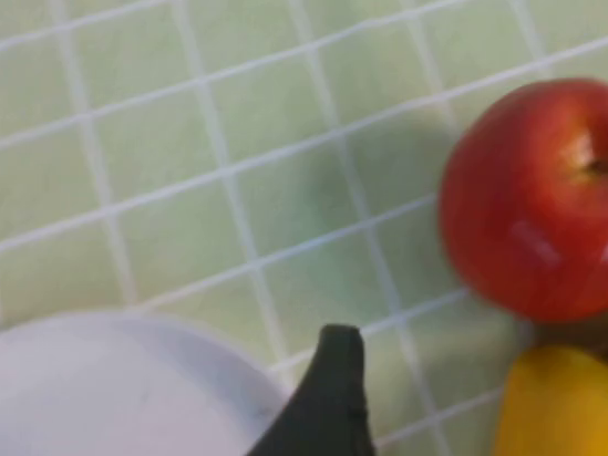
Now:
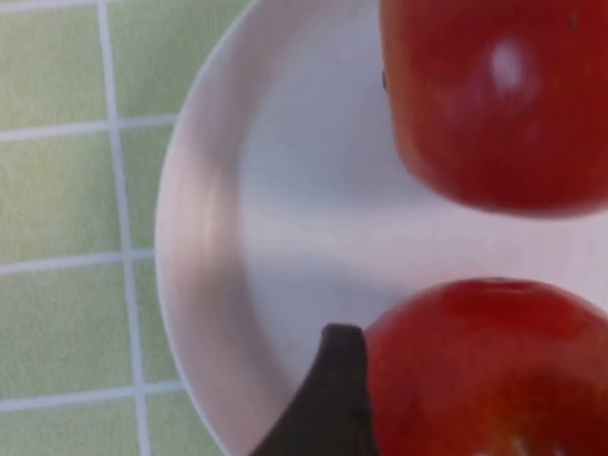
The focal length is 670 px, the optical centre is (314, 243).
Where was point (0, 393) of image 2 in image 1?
out of view
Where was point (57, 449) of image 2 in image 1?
out of view
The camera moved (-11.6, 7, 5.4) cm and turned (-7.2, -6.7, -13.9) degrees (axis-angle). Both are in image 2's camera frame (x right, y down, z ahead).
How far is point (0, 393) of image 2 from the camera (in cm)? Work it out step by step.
In image 1: out of view, so can't triangulate
Depth by eye: about 20.0 cm
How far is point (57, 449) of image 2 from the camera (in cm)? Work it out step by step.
In image 1: out of view, so can't triangulate
Depth by eye: about 19.9 cm
